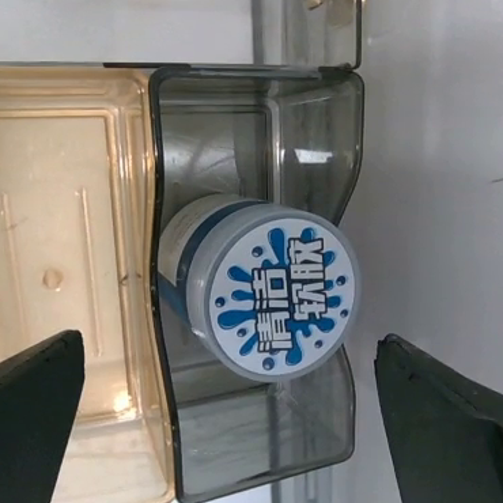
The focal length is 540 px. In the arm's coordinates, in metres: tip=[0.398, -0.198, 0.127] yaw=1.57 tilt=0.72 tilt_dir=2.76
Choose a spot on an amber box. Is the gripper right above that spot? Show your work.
Amber box: pixel (26, 199)
Where the gripper would land: (199, 311)
Gap right in the picture ≈ -0.058 m
Gap up in the picture ≈ 0.035 m
Picture right, in the arm's axes = (cos(yaw), sin(yaw)) = (cos(1.57), sin(1.57)) = (0.001, 1.000)
Picture up, in the arm's axes = (-sin(yaw), cos(yaw)) = (-1.000, 0.001)
Move = gap right × picture right + gap up × picture up = -0.058 × (0.001, 1.000) + 0.035 × (-1.000, 0.001) = (-0.035, -0.058) m
Target = tip + move = (0.398, -0.198) + (-0.035, -0.058) = (0.363, -0.256) m
Distance to move = √((-0.035)² + (-0.058)²) = 0.068 m
Lined up (within 0.02 m)? 0.068 ≥ 0.02, so no
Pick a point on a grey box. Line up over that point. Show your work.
Grey box: pixel (250, 105)
Where the gripper would land: (199, 311)
Gap right in the picture ≈ 0.040 m
Gap up in the picture ≈ 0.075 m
Picture right, in the arm's axes = (cos(yaw), sin(yaw)) = (cos(1.57), sin(1.57)) = (0.001, 1.000)
Picture up, in the arm's axes = (-sin(yaw), cos(yaw)) = (-1.000, 0.001)
Move = gap right × picture right + gap up × picture up = 0.040 × (0.001, 1.000) + 0.075 × (-1.000, 0.001) = (-0.075, 0.040) m
Target = tip + move = (0.398, -0.198) + (-0.075, 0.040) = (0.323, -0.158) m
Distance to move = √((-0.075)² + 0.040²) = 0.085 m
Lined up before the move (within 0.02 m)? 0.085 ≥ 0.02, so no
